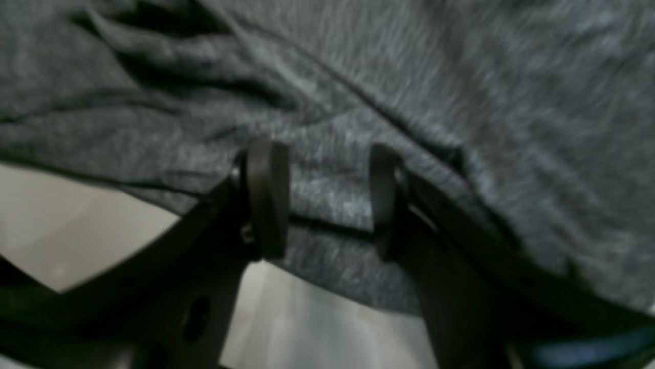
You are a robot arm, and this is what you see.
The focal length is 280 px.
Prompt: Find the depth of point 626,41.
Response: Relative to the camera, point 626,41 sits at a depth of 16.4 centimetres.

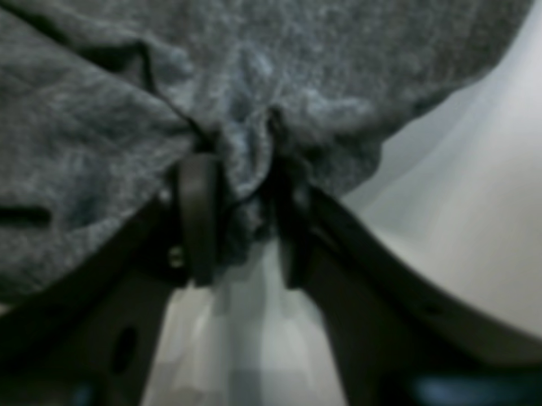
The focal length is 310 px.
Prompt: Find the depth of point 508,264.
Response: Relative to the camera, point 508,264 sits at a depth of 15.0 centimetres.

